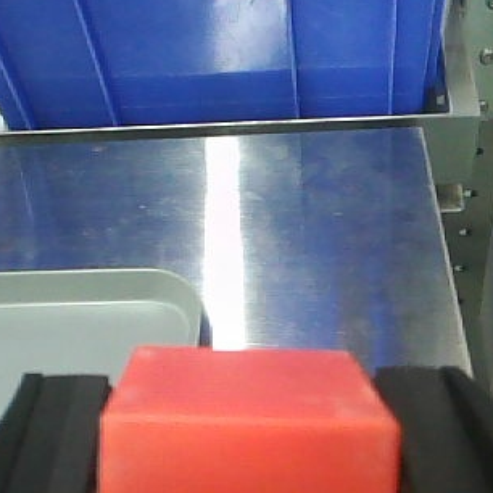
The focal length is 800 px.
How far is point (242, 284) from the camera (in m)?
0.437
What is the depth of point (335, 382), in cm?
10.1
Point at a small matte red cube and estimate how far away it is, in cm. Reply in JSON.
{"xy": [242, 455], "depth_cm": 8.8}
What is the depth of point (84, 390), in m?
0.102
